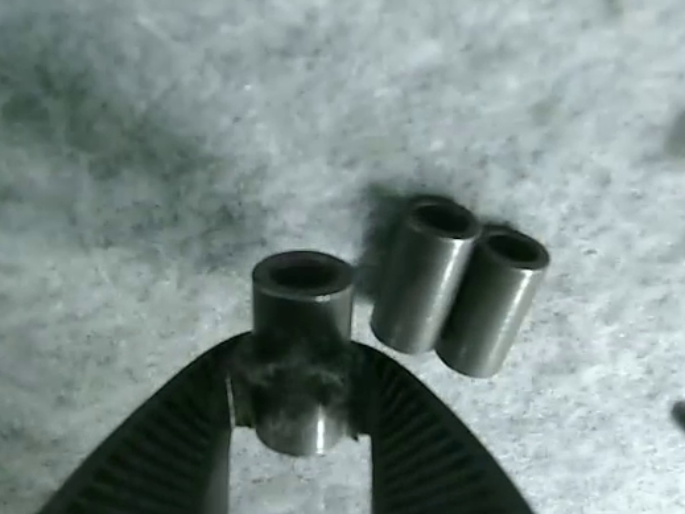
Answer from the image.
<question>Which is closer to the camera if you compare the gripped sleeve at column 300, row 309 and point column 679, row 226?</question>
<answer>gripped sleeve at column 300, row 309</answer>
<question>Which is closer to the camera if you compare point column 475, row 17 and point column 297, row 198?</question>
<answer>point column 475, row 17</answer>
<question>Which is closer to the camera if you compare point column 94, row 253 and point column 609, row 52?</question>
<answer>point column 609, row 52</answer>
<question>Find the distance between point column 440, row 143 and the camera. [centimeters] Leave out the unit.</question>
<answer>12.7</answer>
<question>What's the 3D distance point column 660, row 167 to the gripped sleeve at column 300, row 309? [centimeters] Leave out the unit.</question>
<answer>8.9</answer>
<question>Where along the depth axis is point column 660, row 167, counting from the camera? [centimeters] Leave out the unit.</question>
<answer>13.3</answer>
